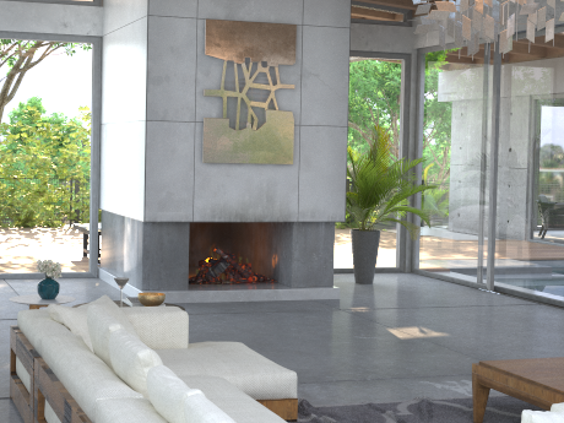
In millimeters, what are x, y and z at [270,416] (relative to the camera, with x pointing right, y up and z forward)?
(-51, -883, 4703)

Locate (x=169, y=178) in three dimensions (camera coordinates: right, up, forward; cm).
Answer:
(-105, 31, 1015)

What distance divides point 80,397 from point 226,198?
6134mm

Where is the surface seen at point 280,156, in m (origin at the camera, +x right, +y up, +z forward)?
(-0.02, 0.53, 10.49)

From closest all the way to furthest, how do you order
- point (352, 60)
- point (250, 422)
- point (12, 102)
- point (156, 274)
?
1. point (250, 422)
2. point (156, 274)
3. point (12, 102)
4. point (352, 60)

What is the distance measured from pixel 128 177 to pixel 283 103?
5.60 feet

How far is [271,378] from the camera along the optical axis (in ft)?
18.9

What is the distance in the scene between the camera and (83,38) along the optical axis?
11.9 m

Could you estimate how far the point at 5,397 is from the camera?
6233mm

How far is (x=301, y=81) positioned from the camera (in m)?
10.6

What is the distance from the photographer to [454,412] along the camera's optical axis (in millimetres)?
6151

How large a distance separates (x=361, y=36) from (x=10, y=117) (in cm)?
425

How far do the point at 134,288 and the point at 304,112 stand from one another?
2.38 m

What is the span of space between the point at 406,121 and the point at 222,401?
29.0 feet

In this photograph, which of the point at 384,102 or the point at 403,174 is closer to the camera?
the point at 403,174

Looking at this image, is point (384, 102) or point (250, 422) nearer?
point (250, 422)

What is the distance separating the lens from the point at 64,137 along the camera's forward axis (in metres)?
11.9

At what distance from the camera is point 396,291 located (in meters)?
11.6

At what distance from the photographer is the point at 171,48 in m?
10.1

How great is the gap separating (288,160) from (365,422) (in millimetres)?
4951

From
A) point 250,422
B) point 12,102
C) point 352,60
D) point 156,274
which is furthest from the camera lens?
point 352,60

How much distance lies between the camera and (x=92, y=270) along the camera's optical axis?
12.1 metres

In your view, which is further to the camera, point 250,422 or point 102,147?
point 102,147
